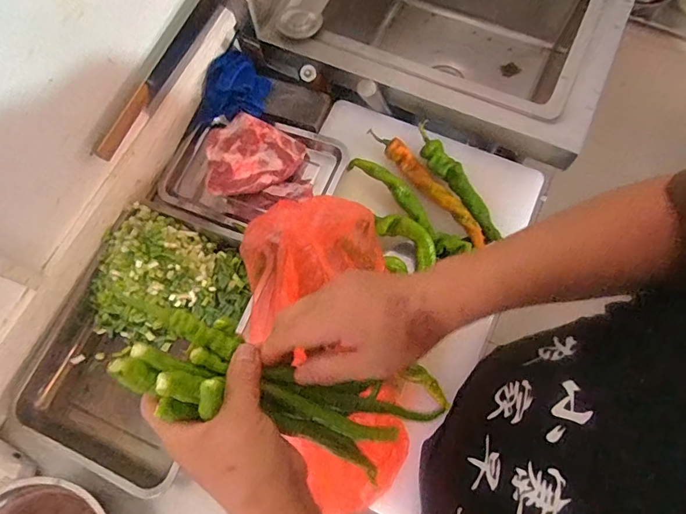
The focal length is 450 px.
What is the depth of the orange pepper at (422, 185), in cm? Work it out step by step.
Edge pixels: (370, 128), (485, 244)
True span ≈ 27.1 cm
Span in pixels = √((485 - 370)² + (244 - 128)²) = 163 px
Distance = focal length × true span / span in pixels = 450 × 27.1 / 163 = 74.8 cm
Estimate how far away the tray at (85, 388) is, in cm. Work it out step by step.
Edge pixels: (175, 209), (94, 475)
True span ≈ 43.9 cm
Span in pixels = √((175 - 94)² + (475 - 209)²) = 278 px
Distance = focal length × true span / span in pixels = 450 × 43.9 / 278 = 71.1 cm
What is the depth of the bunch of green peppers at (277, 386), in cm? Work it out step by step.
Edge pixels: (126, 348), (427, 420)
True span ≈ 25.2 cm
Span in pixels = √((427 - 126)² + (420 - 348)²) = 309 px
Distance = focal length × true span / span in pixels = 450 × 25.2 / 309 = 36.7 cm
